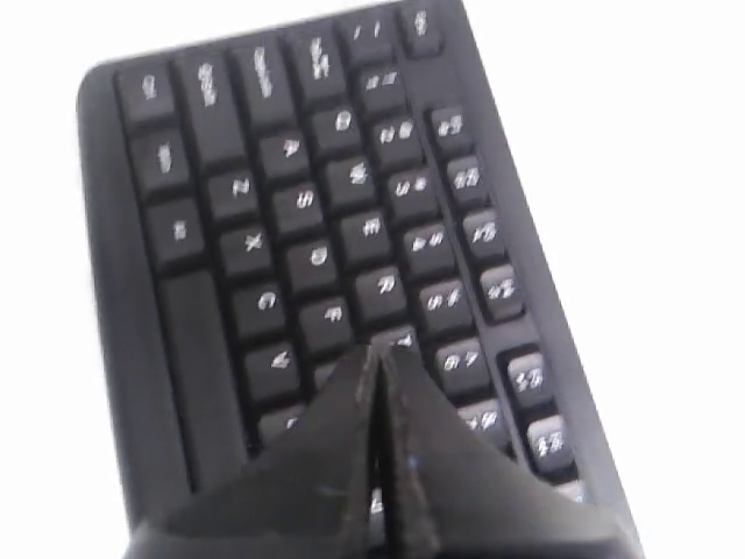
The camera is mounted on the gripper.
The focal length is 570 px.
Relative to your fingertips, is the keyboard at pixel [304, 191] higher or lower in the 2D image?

higher

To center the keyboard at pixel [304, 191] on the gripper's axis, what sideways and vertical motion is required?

0.9 inches to the left, 1.1 inches up

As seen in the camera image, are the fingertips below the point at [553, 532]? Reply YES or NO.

NO

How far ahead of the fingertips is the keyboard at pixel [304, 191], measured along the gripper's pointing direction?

about 3.3 inches

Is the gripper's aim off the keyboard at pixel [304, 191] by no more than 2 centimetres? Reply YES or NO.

NO

